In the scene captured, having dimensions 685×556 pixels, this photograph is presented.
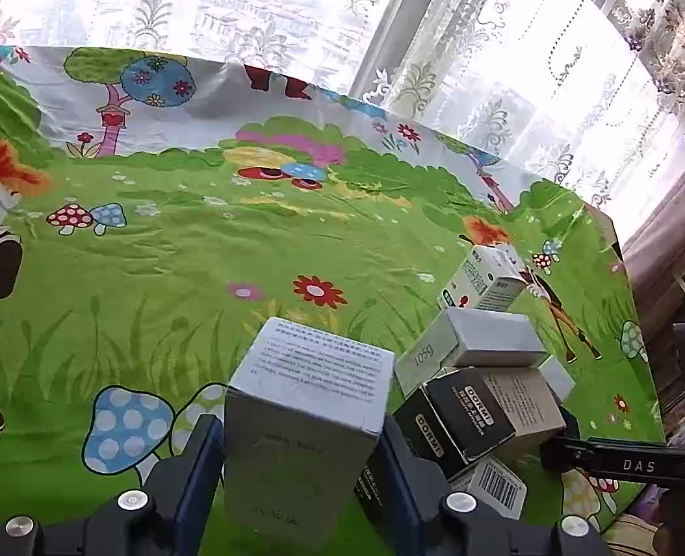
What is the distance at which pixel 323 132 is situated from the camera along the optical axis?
0.53 meters

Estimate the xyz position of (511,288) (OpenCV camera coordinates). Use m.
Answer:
(0.138, 0.006, 0.307)

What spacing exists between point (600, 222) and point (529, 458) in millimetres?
440

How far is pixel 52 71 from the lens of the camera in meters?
0.34

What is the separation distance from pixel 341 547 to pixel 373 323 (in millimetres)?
168

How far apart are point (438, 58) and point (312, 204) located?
0.41 metres

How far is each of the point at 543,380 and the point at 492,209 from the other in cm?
42.6

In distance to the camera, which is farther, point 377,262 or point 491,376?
point 377,262

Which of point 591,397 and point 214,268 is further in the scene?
point 591,397

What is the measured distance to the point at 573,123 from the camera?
2.453 ft

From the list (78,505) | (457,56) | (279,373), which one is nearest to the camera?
(279,373)

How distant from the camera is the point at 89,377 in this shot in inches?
6.91

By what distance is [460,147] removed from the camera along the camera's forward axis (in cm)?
69.7

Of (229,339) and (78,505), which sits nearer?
(78,505)

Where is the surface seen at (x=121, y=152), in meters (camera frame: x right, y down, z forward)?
(-0.218, -0.134, 0.348)

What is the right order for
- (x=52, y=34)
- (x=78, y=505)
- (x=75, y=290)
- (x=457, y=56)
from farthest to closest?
(x=457, y=56) > (x=52, y=34) > (x=75, y=290) > (x=78, y=505)

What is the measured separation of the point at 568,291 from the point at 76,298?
1.932 ft

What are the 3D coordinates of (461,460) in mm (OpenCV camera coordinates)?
(47, 67, 136)

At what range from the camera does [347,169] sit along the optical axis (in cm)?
50.3

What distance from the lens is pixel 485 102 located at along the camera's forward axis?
0.69 meters

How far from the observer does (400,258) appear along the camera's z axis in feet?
1.28

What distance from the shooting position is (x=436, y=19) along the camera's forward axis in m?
0.56

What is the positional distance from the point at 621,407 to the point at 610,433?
0.07 meters
